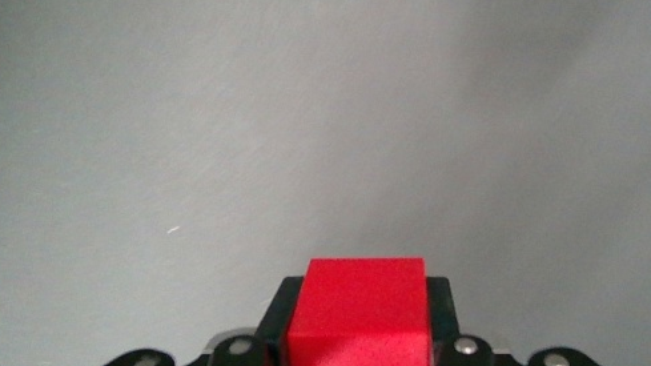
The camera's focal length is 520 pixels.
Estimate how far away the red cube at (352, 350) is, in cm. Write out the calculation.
Physical size ~ 3.4 cm
Edge pixels: (288, 350), (432, 350)
Size in pixels = 432 - 288 = 144 px
Depth = focal length * physical size / size in pixels = 520 * 3.4 / 144 = 12.3 cm
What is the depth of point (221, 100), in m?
0.268
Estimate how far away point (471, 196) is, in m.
0.283
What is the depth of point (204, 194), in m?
0.288
